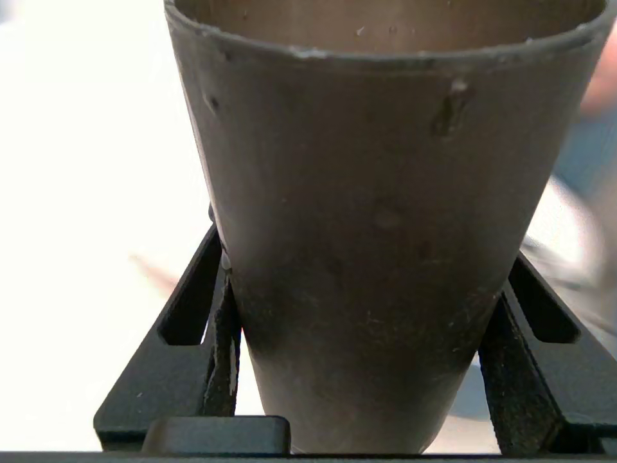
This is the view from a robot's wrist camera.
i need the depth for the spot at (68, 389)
23.3 centimeters.
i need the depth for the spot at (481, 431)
23.1 centimeters.
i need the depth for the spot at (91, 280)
29.4 centimeters.
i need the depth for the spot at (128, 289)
29.1 centimeters.
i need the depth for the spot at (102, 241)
32.6 centimeters.
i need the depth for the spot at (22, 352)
24.8 centimeters.
